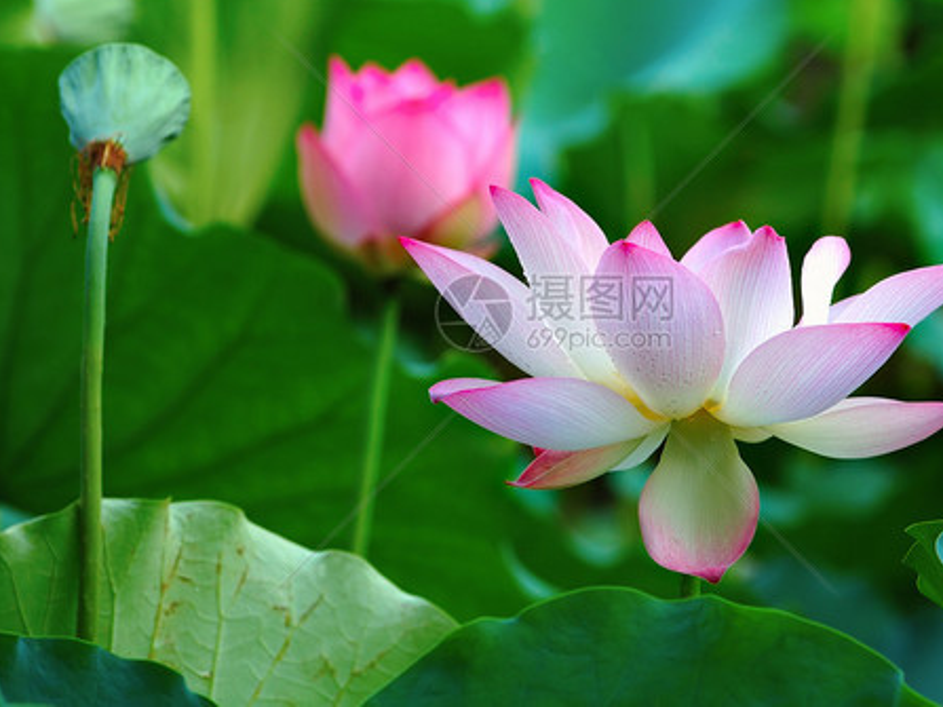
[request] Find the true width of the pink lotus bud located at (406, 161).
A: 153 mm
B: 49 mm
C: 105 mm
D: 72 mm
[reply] C
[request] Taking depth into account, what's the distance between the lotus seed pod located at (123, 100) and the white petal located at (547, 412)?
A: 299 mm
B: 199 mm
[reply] B
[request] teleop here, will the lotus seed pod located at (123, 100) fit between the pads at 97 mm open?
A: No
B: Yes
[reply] B
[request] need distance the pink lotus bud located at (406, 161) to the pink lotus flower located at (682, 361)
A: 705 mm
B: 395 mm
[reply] B
